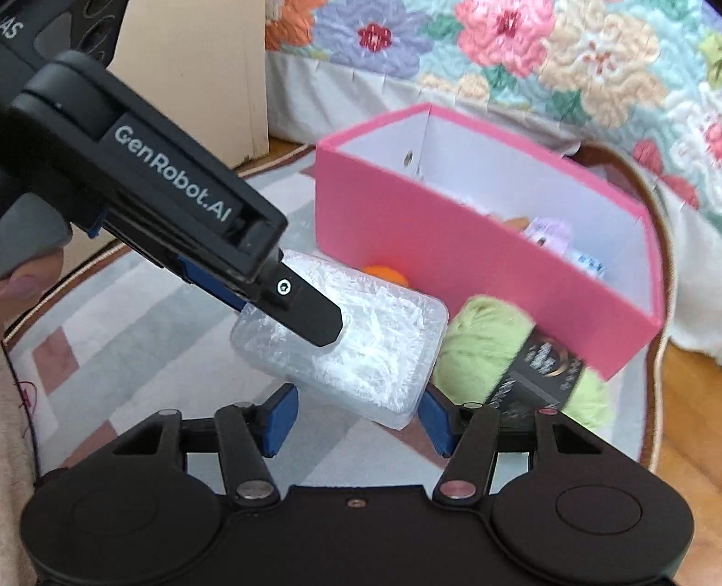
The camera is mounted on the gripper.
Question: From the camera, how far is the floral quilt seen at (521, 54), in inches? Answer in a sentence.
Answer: The floral quilt seen at (521, 54) lies at roughly 14.6 in from the camera.

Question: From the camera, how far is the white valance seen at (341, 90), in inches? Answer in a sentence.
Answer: The white valance seen at (341, 90) lies at roughly 19.1 in from the camera.

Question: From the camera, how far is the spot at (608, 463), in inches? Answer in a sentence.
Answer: The spot at (608, 463) lies at roughly 2.1 in from the camera.

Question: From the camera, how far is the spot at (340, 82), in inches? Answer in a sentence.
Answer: The spot at (340, 82) lies at roughly 18.7 in from the camera.

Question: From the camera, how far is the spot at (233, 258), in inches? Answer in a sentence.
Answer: The spot at (233, 258) lies at roughly 3.3 in from the camera.

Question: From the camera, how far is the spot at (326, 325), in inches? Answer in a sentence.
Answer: The spot at (326, 325) lies at roughly 4.8 in from the camera.

